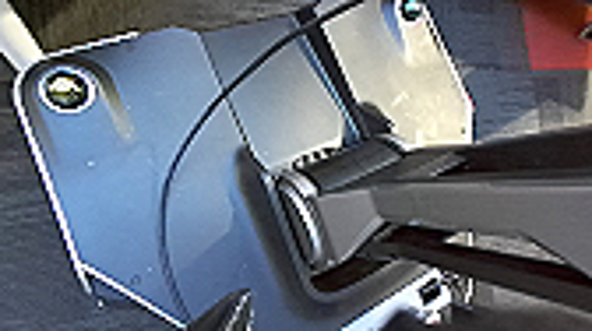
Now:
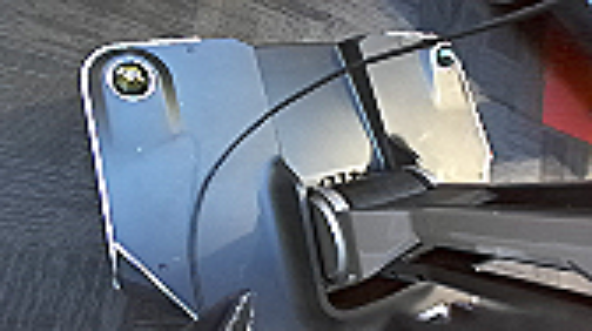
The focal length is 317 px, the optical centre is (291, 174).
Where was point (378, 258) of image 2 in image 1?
[350, 241]
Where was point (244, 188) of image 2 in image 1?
[211, 185]
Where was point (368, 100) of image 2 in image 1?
[333, 69]
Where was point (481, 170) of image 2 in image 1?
[463, 125]
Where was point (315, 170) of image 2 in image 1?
[285, 154]
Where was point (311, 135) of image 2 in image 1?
[277, 117]
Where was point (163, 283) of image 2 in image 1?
[142, 297]
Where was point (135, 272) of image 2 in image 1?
[110, 290]
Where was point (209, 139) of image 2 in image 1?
[164, 139]
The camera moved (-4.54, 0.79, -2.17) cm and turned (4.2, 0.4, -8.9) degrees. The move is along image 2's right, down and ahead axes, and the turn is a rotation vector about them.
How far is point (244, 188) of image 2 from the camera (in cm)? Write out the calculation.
In image 1: (211, 185)
Lens distortion: small
Without the rotation = (211, 185) rotated by (-4.2, -0.4, 8.9) degrees = (206, 196)
Disparity in x = 206 - 244 = -38 px
Pixels from centre = 206 - 291 = -85 px
Depth = (focal length * move right - pixels from centre * move ahead) / disparity = (317 * (-4.54) - (-85) * (-2.17)) / (-38) = (-1439.18 - 184.45) / (-38) = -1623.63 / (-38) = 42.7 cm
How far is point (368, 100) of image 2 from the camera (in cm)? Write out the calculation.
In image 1: (333, 69)
Lens distortion: small
Without the rotation = (333, 69) rotated by (-4.2, -0.4, 8.9) degrees = (344, 102)
Disparity in x = 344 - 368 = -24 px
Pixels from centre = 344 - 291 = 53 px
Depth = (focal length * move right - pixels from centre * move ahead) / disparity = (317 * (-4.54) - 53 * (-2.17)) / (-24) = (-1439.18 - (-115.01)) / (-24) = -1324.17 / (-24) = 55.2 cm
